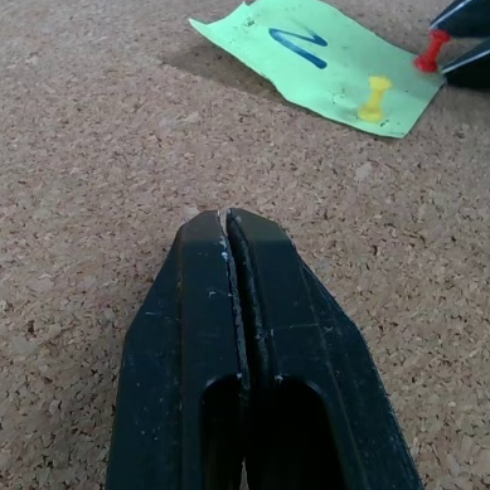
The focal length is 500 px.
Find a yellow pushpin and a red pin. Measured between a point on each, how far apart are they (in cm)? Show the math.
Yellow pushpin: pixel (370, 112), depth ≈ 14.6 cm
Red pin: pixel (426, 62), depth ≈ 16.5 cm
Difference across the image ≈ 3.3 cm
Depth difference = 16.5 - 14.6 = 1.9 cm
Distance = √(difference across the image² + depth difference²) = √(3.3² + 1.9²) = 3.8 cm
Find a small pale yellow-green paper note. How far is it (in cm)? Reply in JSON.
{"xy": [320, 58], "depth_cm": 16.6}
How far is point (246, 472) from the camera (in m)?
0.066
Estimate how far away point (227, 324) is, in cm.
6.4
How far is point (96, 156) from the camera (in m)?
0.131
